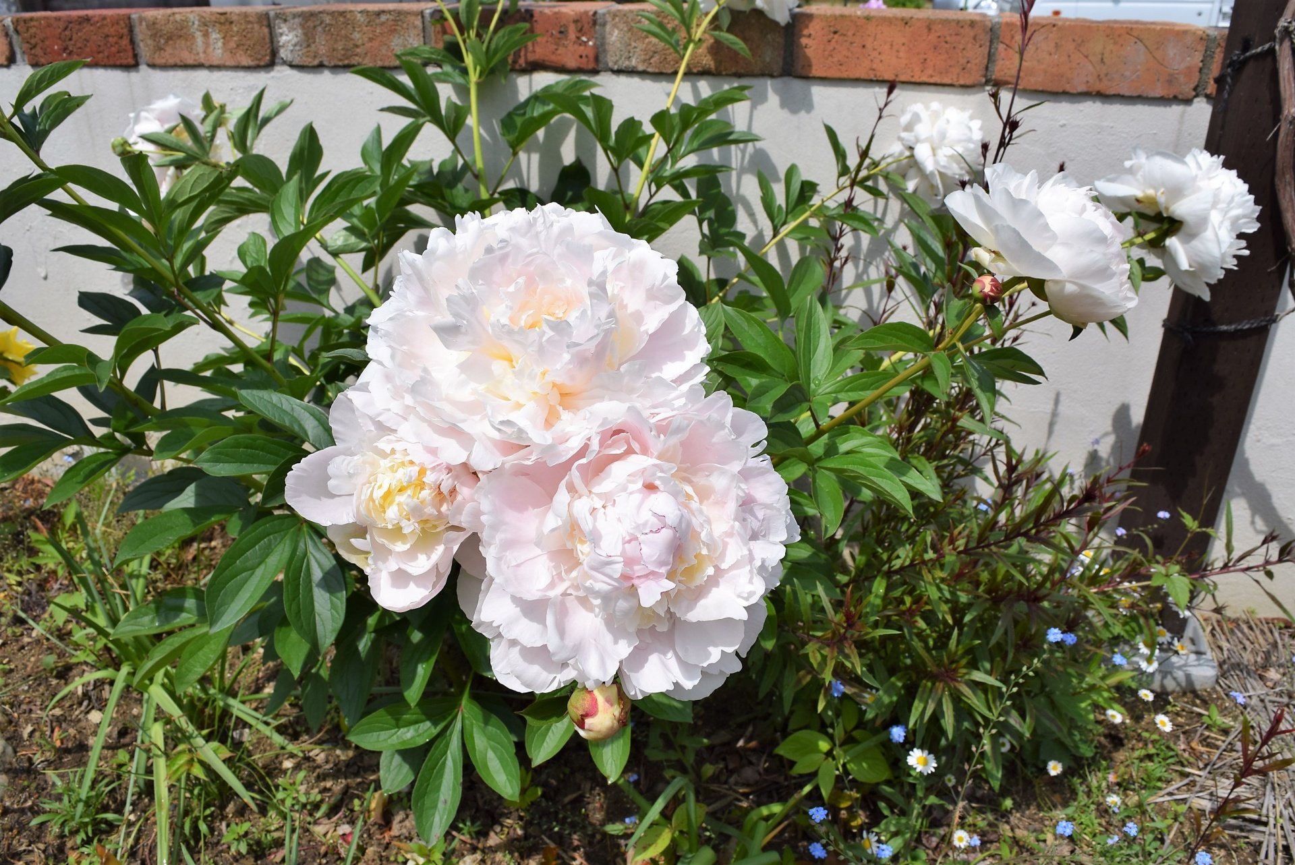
Ranking the pale pink peony flower at (530, 337) and the single red brick at (1105, 57) by distance from the camera, which comes out farther?
=> The single red brick is farther.
Grasp planning: width of the green leaf at (313, 590)? Report lengths in metres.
=> 0.036 meters
teleop here, will the pale pink peony flower at (530, 337) fit between the pads at 0.095 meters open?
=> No.
In the real world, how long is the single red brick at (1105, 57)? Report lengths in metres.
=> About 0.183 meters.
